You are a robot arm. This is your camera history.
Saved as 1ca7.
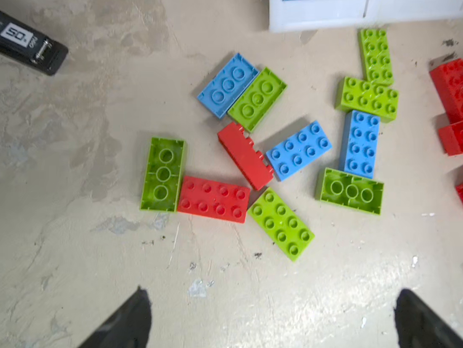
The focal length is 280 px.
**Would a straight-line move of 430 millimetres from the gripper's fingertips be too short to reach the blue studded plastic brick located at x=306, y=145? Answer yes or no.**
No

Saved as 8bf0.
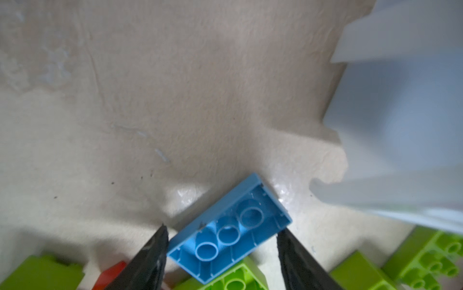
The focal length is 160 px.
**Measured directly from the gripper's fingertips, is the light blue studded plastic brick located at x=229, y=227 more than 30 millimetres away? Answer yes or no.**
No

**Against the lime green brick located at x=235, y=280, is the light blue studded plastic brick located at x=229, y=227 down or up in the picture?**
Up

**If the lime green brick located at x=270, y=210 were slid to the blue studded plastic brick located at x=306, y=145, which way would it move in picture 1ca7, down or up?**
Up

